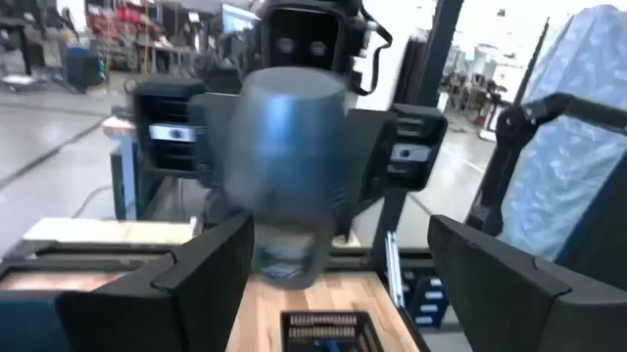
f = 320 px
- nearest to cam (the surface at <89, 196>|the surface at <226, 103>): The surface at <226, 103>
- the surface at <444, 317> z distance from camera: 0.85 meters
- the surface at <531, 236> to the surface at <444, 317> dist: 1.56 meters
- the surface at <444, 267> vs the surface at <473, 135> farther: The surface at <473, 135>
